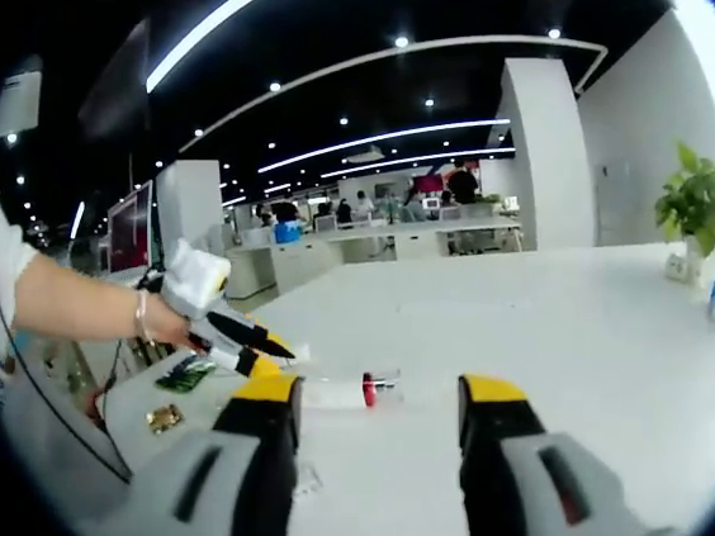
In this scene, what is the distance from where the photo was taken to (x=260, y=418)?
0.242 feet

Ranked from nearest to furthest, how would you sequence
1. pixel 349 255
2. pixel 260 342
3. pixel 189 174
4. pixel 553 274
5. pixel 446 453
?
pixel 446 453, pixel 260 342, pixel 553 274, pixel 349 255, pixel 189 174

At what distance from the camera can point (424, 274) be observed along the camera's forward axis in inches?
35.19

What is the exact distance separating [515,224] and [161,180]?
5.388 m

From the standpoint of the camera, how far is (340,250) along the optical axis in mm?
3033

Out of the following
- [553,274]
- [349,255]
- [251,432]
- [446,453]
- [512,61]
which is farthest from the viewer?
[349,255]

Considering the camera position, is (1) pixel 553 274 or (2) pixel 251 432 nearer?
(2) pixel 251 432

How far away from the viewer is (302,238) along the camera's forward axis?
3.251 metres

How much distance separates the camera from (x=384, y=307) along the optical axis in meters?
0.657

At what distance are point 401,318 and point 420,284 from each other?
0.808 feet

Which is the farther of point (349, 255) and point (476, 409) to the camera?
point (349, 255)

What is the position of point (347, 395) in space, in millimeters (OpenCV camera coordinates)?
(-13, 157, 299)

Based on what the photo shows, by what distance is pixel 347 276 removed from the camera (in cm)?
102.4

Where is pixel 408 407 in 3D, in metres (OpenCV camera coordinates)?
(0.062, 0.175, 0.296)

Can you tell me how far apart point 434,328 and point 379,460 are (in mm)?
317

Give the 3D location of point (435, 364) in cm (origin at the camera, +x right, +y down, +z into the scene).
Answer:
(11.9, 15.0, 38.0)

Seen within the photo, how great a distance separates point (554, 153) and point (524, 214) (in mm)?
782

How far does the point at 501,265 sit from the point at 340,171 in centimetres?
445.2

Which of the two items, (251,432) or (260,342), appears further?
(260,342)

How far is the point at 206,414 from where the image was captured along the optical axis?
0.990 feet

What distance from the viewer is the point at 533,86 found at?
1.664 m

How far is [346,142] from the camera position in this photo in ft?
15.172

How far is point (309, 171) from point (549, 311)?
16.858ft
